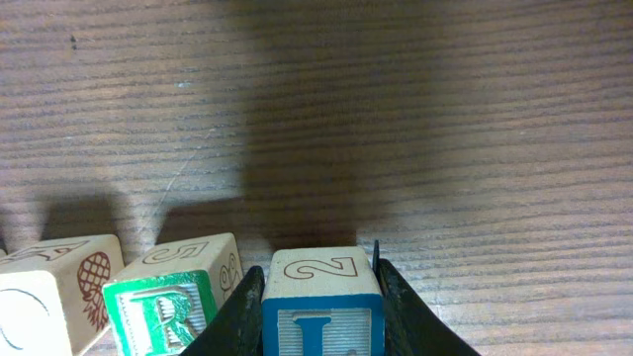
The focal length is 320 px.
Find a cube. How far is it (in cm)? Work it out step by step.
Pixel: (321, 300)
Edges: (262, 302), (381, 300)
Size in pixels = √((381 - 262)² + (302 - 300)²) = 119 px
Real size ≈ 2.7 cm
Distance from the camera = focal length · real size / size in pixels = 320 · 2.7 / 119 = 7.3 cm
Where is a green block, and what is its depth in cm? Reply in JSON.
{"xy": [161, 307], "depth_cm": 8.5}
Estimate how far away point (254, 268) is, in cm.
8.9
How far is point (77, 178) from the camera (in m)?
0.109
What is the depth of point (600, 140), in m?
0.110
